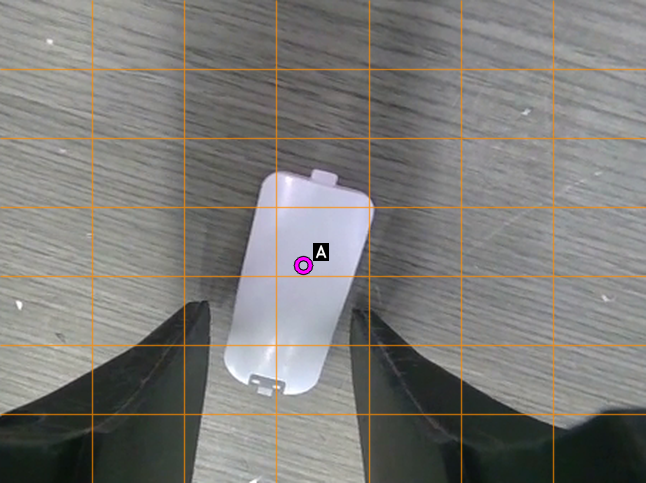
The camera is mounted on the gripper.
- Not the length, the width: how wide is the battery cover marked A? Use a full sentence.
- Width-wise, the battery cover marked A comes in at 28 millimetres.
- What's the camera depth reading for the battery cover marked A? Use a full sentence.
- The battery cover marked A is at a depth of 140 millimetres.
